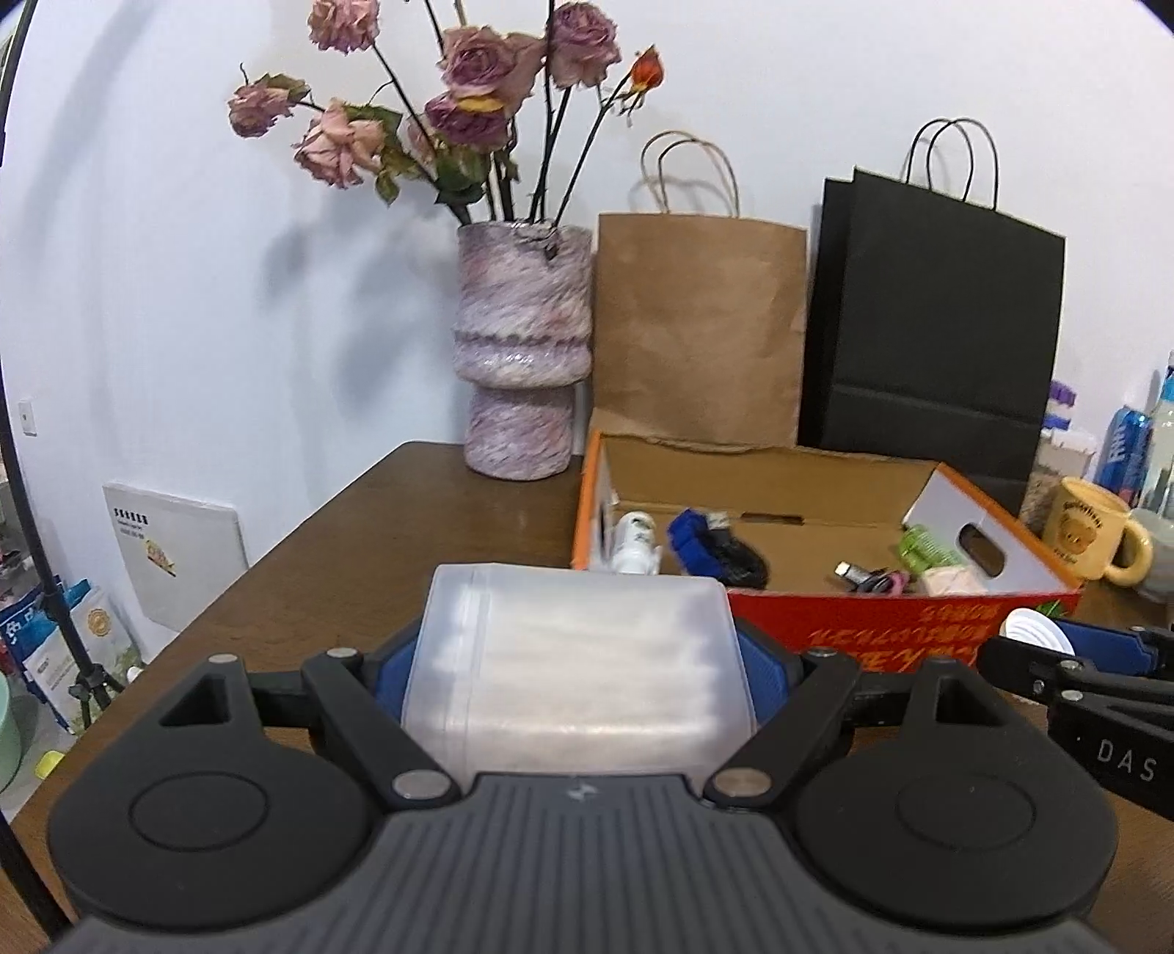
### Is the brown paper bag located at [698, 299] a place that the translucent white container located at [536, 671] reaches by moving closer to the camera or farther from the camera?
farther

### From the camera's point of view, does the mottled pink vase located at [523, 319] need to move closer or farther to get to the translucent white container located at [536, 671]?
closer

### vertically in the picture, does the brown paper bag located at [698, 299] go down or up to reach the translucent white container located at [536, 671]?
down

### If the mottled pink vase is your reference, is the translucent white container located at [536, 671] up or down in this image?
down

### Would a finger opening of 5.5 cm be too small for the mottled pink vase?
Yes

